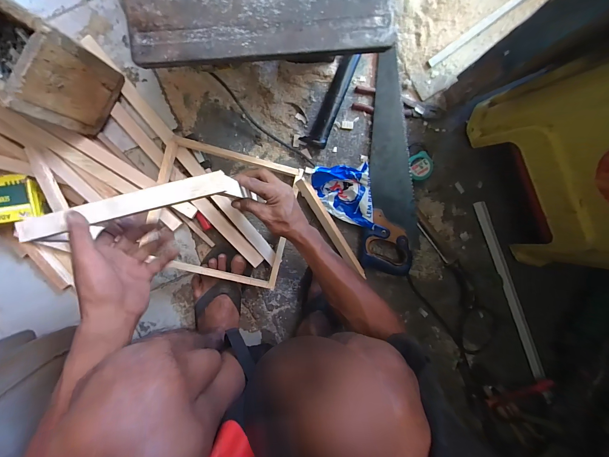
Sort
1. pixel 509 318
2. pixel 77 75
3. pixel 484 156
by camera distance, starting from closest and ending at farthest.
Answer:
1. pixel 77 75
2. pixel 484 156
3. pixel 509 318

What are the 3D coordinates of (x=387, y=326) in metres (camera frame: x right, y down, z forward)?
(0.123, 0.145, 0.394)

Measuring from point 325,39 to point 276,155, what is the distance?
0.276 meters

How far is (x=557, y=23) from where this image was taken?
31.6 cm

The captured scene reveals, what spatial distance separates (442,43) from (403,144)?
0.689 feet

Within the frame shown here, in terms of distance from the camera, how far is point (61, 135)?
1.702 ft

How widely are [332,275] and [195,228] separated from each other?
0.331m

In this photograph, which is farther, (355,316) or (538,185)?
(538,185)

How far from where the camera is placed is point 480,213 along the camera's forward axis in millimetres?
589

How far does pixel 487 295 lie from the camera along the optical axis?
2.006 feet

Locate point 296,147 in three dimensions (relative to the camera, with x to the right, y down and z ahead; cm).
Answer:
(-1.8, -17.4, 57.8)

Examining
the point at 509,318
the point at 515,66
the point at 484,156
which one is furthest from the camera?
the point at 509,318

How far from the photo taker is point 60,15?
0.538 m

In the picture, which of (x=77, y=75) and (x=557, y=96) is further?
(x=77, y=75)

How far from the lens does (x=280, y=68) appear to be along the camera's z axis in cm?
54.9

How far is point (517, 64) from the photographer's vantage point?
381 millimetres

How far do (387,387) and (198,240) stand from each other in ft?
1.674

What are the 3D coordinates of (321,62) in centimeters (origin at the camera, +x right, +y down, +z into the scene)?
(3.5, -34.1, 54.9)

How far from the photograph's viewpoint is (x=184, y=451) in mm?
191

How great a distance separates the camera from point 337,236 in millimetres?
569

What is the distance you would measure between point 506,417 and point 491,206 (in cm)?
50.7

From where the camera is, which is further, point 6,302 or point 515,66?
point 6,302

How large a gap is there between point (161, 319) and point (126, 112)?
459mm
